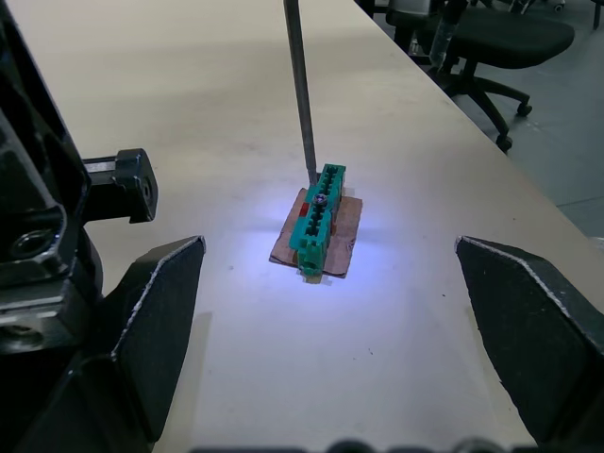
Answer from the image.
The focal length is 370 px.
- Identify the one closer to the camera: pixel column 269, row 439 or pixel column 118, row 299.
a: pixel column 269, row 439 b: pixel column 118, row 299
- b
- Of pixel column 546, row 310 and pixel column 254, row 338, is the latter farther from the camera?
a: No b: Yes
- b
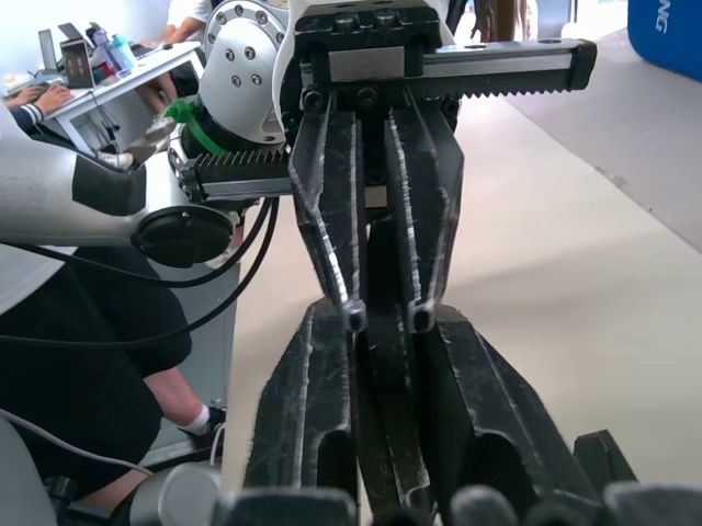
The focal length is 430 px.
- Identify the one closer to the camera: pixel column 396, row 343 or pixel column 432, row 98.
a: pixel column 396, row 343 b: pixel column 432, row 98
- a
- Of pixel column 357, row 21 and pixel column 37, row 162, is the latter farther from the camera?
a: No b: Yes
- b
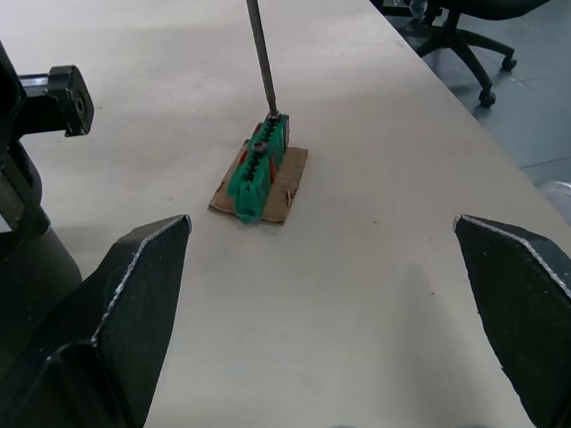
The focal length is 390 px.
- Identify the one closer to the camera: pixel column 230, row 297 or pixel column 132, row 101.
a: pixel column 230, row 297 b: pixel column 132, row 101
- a
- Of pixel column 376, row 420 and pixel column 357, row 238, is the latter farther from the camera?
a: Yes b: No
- a
